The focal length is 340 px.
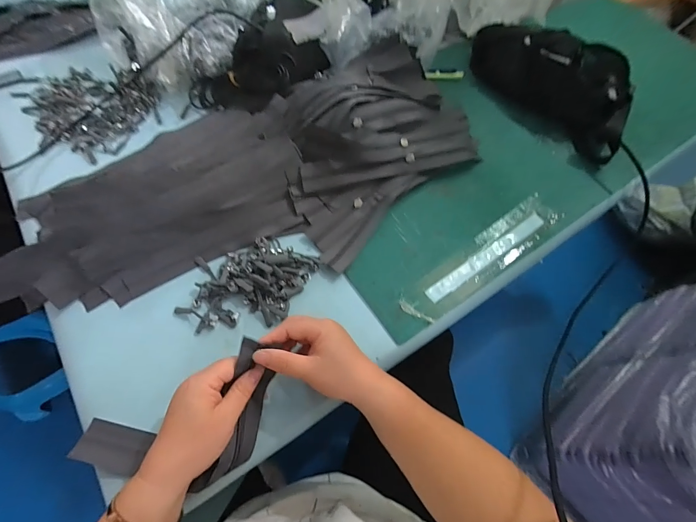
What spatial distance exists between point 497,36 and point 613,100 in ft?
0.702

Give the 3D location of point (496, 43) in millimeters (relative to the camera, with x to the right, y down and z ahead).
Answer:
(256, -374, 583)

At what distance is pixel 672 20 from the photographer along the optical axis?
1.229 meters

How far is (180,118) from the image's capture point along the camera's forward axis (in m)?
0.559

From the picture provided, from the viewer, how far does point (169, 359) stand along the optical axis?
1.283 ft

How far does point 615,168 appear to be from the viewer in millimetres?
530

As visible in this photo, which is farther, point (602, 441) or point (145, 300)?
point (602, 441)

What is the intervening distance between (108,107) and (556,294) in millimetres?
1367

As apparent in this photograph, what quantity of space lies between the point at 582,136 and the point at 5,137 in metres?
0.902

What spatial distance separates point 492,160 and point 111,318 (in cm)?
58.4

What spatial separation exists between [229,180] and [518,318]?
113.4cm

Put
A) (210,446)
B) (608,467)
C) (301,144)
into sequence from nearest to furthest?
1. (210,446)
2. (301,144)
3. (608,467)

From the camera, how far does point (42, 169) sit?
497 mm

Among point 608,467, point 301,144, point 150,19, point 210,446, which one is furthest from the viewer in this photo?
point 608,467

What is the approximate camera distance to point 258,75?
0.532 m

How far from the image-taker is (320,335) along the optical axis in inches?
13.11

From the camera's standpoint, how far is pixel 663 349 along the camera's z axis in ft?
2.813

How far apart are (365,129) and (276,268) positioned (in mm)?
229

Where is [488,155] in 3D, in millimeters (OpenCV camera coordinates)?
(229, -172, 551)

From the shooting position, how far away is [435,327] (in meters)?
0.420

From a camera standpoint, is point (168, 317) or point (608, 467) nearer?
point (168, 317)

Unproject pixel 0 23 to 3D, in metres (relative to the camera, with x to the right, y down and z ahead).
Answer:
(-0.624, -0.426, 0.607)
